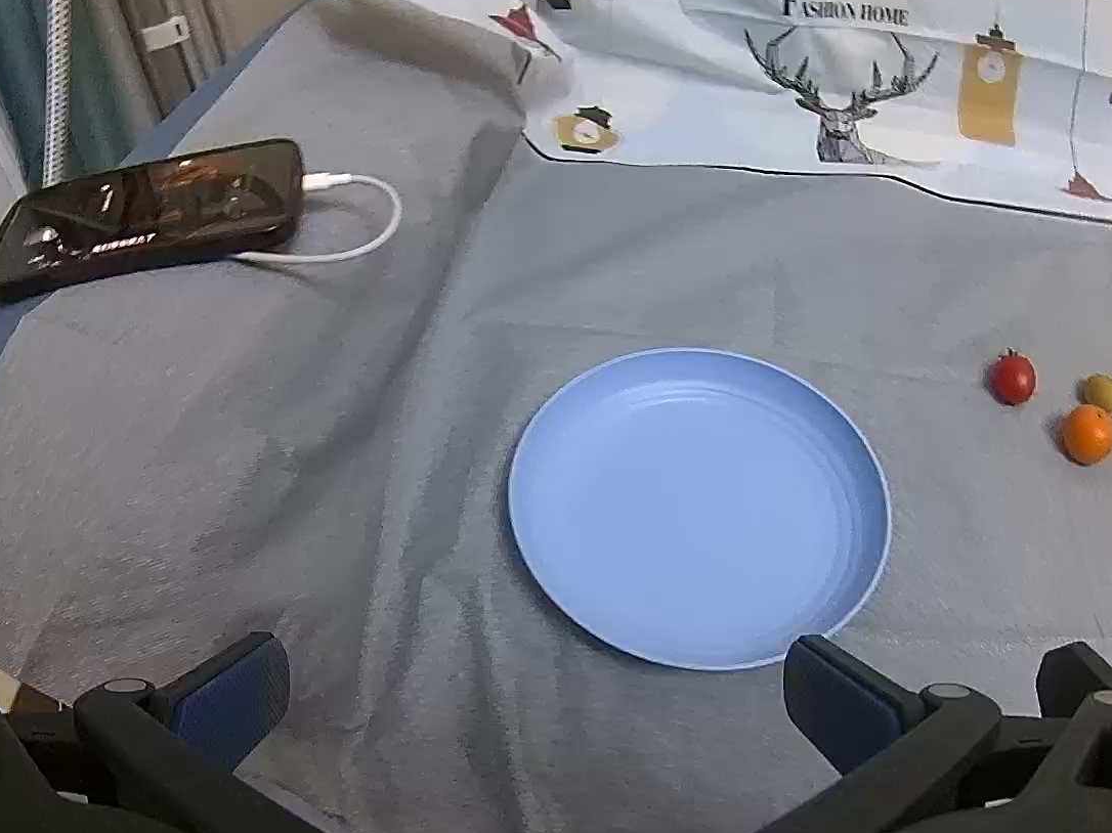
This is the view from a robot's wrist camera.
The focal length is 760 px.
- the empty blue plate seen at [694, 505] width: 20 centimeters.
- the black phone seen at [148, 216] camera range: 30 centimeters.
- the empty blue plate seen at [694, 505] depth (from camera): 39 centimeters.
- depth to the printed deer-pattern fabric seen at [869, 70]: 60 centimeters.
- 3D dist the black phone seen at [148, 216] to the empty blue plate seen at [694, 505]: 31 centimeters.
